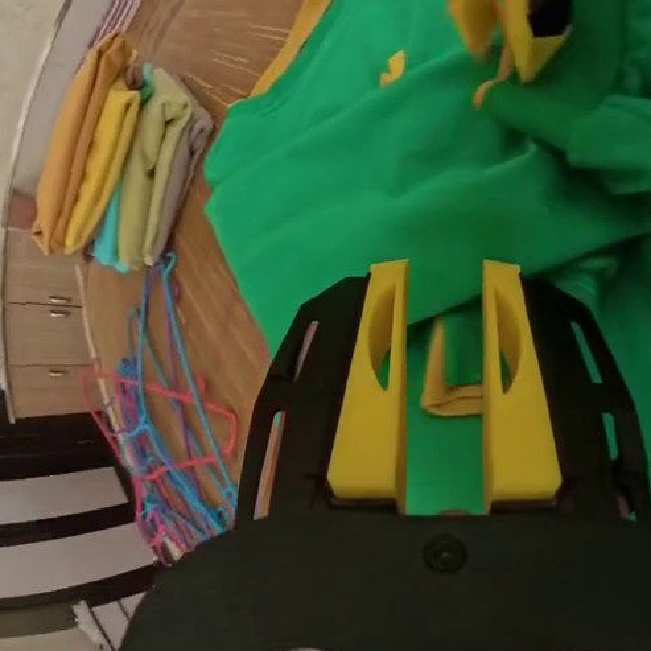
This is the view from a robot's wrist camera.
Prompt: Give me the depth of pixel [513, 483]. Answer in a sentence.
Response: The camera sees pixel [513, 483] at a depth of 6.0 centimeters.

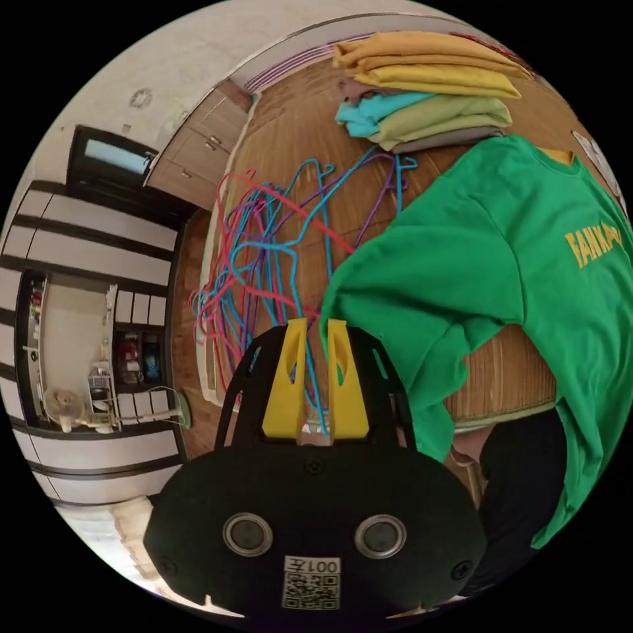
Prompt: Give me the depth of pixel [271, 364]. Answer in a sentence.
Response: The camera sees pixel [271, 364] at a depth of 8.7 centimeters.

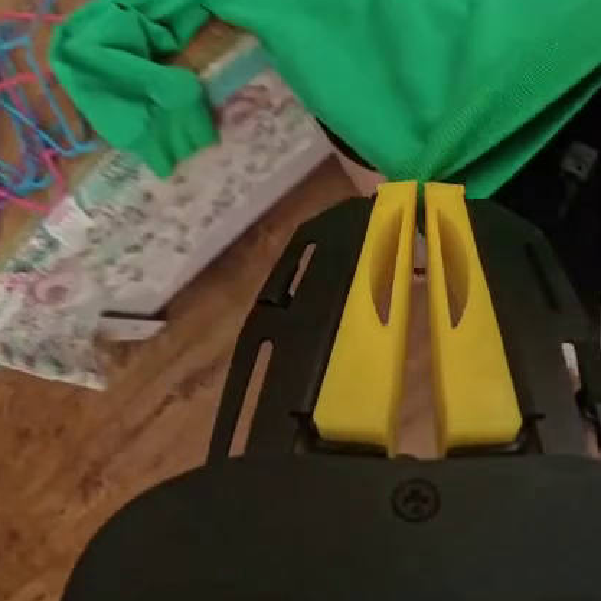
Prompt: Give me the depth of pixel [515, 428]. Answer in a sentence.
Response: The camera sees pixel [515, 428] at a depth of 6.3 centimeters.

